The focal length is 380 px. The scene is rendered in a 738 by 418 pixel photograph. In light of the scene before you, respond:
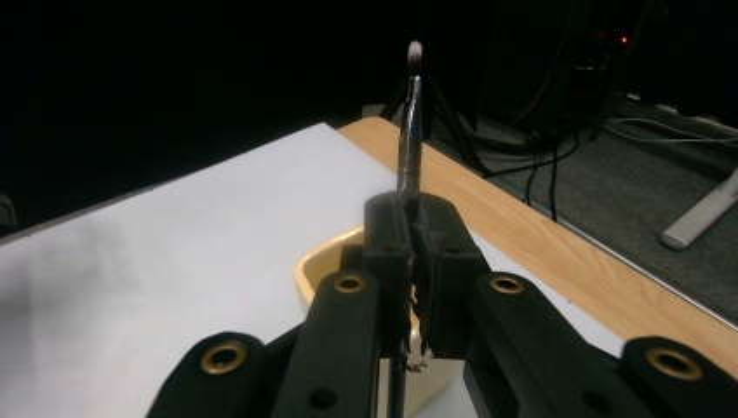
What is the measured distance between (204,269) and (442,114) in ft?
3.859

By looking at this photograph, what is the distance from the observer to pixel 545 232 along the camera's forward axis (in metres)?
0.409

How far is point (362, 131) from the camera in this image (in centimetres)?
57.3

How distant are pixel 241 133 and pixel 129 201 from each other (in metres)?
0.376

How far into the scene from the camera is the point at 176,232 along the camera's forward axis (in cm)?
40.3

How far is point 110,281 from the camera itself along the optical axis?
35.8cm

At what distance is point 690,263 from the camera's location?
1137mm

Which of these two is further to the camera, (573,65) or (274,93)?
(573,65)

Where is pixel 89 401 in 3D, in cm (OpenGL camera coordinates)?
(-20.5, -14.2, -27.6)

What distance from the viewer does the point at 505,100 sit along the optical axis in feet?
5.180

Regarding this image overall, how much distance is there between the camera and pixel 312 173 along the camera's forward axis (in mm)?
472

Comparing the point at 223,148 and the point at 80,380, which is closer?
the point at 80,380

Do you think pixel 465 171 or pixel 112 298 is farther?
pixel 465 171

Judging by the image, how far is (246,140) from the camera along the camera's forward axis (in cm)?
80.7

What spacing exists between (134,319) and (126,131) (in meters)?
0.418

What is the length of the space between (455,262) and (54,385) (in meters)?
0.353

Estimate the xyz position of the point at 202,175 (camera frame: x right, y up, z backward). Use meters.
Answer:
(-0.210, 0.042, -0.479)
